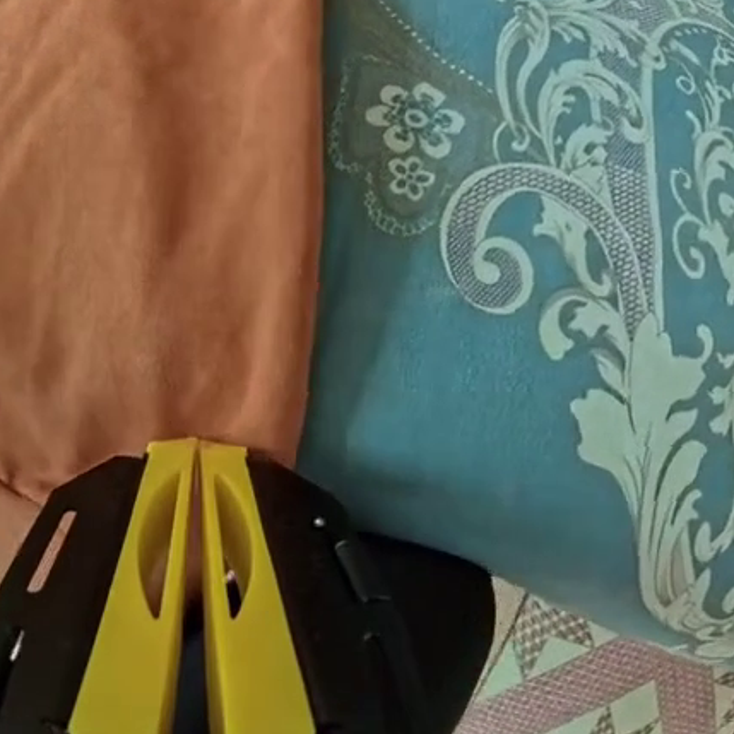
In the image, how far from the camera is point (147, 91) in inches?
8.97

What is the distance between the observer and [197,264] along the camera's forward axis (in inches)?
8.41

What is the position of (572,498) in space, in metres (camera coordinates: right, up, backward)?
(0.099, -0.056, -0.218)

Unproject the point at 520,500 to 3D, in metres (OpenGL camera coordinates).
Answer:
(0.074, -0.058, -0.220)

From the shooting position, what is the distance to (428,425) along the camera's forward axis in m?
0.22

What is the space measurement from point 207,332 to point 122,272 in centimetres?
5.5

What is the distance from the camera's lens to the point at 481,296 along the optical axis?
0.752ft

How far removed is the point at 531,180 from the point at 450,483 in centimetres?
15.2

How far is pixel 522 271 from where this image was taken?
0.23m

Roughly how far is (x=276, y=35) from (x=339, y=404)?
0.20 meters

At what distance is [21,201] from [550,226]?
0.28m

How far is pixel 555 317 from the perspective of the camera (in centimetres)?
22.8

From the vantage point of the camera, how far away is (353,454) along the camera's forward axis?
0.730 ft

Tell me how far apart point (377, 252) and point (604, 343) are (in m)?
0.12

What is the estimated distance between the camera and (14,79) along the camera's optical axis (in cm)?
23.5

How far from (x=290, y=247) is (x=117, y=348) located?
0.10 meters

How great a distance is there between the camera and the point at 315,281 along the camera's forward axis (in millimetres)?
217

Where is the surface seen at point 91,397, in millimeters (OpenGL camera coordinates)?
(-134, -12, -209)
